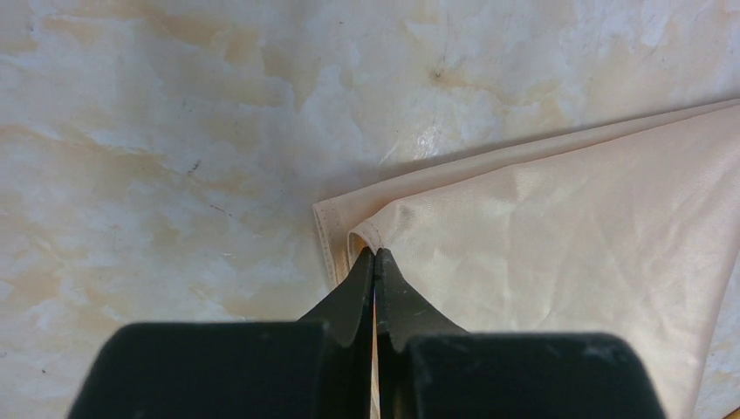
depth at the point at (368, 251) (centimetres) = 14.0
distance from camera to the point at (124, 319) (centimetres) = 15.8
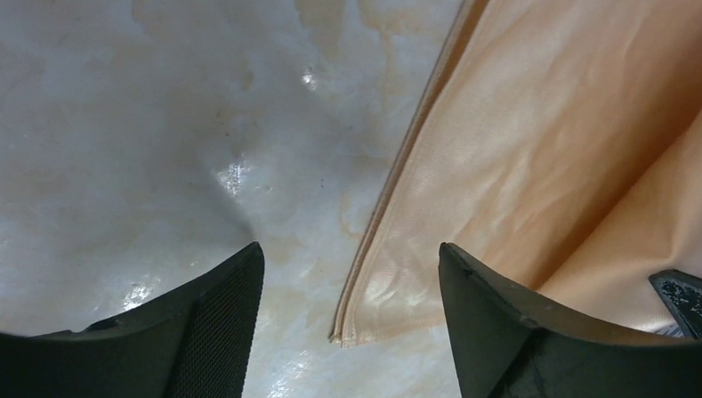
depth at the point at (563, 12) (centimetres) = 15.8
distance from camera to the point at (468, 134) (centimetres) = 17.4
